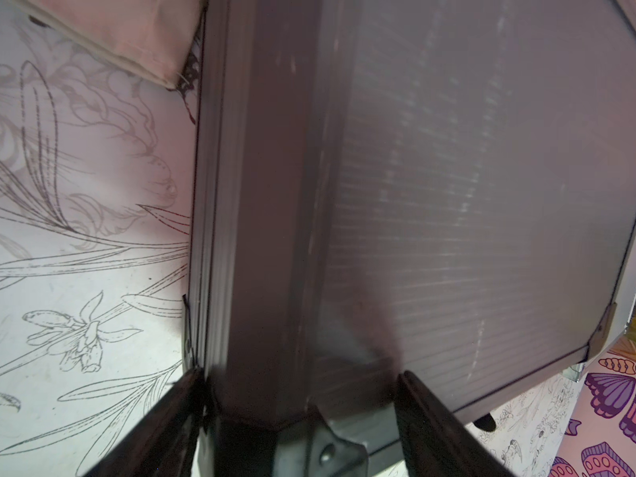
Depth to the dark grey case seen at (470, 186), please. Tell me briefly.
9.5 cm or so.

